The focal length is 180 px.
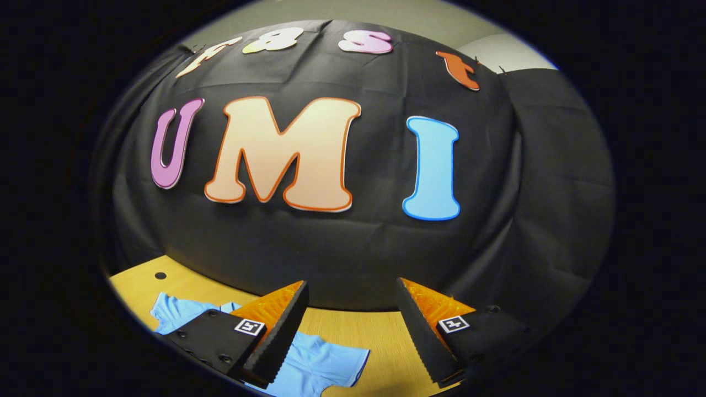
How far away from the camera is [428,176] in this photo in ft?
1.297

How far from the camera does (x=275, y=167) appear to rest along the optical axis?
34.2 cm

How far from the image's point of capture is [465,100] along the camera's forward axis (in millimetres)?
424

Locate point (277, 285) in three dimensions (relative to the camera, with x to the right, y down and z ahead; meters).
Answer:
(-0.207, 0.254, 0.395)

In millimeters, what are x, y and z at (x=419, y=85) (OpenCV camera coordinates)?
(204, -412, 402)

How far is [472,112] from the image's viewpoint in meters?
0.426

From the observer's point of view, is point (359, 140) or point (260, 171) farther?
point (359, 140)

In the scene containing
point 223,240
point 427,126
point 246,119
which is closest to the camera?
point 246,119

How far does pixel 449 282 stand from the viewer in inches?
17.85

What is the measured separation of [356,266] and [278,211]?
0.231 meters

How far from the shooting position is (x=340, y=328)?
354mm

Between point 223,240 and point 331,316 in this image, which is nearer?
point 223,240

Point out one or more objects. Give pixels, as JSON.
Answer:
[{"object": "wooden table", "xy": [380, 337]}]

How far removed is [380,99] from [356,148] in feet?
0.597

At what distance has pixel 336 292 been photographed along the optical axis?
0.410 meters

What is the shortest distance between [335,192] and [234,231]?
0.271 meters

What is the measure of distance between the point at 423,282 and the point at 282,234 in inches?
16.02

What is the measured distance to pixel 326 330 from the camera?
341 millimetres
